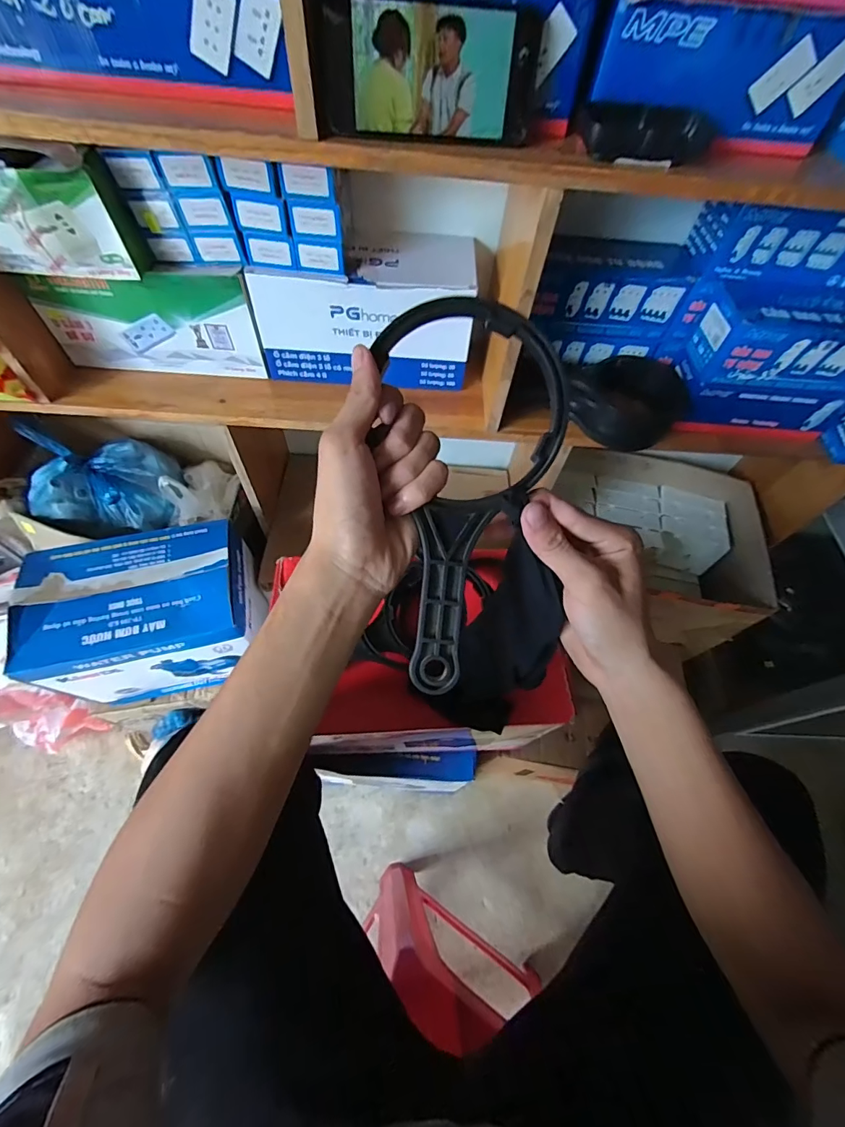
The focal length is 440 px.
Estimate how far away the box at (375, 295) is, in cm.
62.1
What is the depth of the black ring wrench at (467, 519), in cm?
28.0
